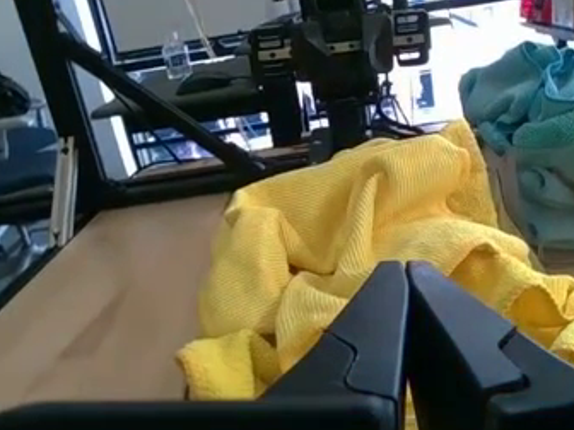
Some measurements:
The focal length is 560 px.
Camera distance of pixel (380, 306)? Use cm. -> About 8.3 centimetres.
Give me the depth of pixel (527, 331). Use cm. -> 20.9 centimetres from the camera.
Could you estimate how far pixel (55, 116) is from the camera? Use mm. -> About 738 millimetres from the camera.
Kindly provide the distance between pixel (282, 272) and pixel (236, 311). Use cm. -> Approximately 3.4 centimetres.
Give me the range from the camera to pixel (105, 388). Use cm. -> Maybe 42.0 centimetres.
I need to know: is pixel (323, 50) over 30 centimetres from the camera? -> Yep.
